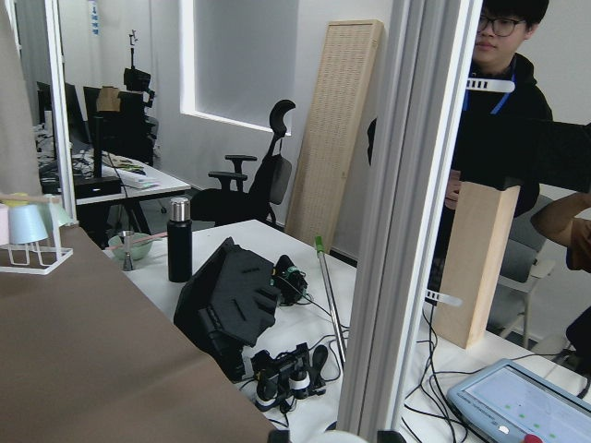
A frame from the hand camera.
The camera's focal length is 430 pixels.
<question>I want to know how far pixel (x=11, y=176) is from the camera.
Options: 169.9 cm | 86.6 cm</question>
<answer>169.9 cm</answer>
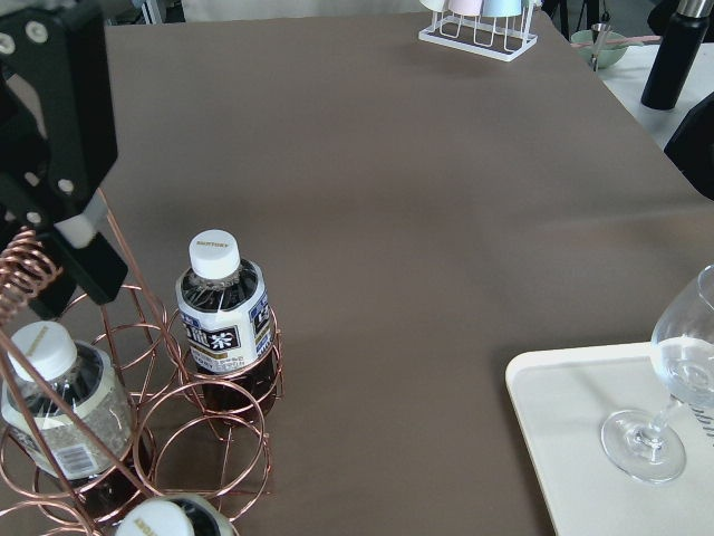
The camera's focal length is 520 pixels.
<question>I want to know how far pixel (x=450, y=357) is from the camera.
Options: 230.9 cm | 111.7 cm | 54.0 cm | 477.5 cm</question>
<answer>54.0 cm</answer>
